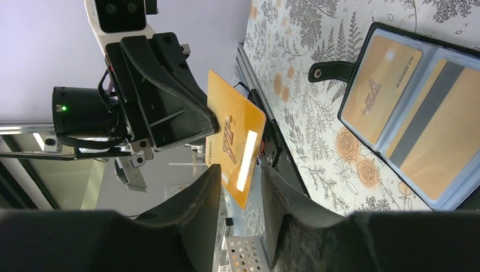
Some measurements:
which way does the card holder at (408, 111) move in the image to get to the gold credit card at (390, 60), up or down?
Up.
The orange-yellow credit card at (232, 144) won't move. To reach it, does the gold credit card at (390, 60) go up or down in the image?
Down.
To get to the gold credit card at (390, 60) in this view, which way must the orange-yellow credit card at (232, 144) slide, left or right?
Right.
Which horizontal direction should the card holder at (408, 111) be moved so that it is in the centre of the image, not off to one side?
Left.
